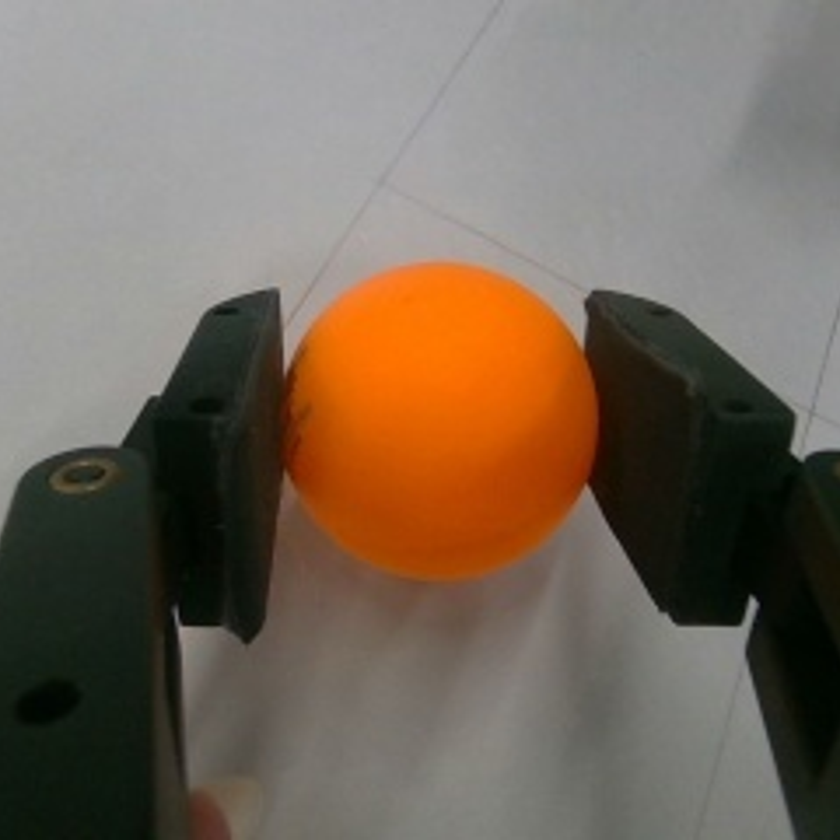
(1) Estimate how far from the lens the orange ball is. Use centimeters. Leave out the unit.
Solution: 7.4
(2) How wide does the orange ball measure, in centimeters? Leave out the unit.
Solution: 3.3
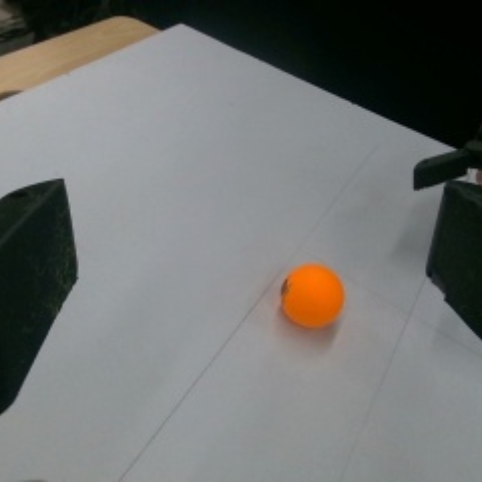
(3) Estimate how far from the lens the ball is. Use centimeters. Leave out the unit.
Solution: 26.3
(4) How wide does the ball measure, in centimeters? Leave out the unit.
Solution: 3.8
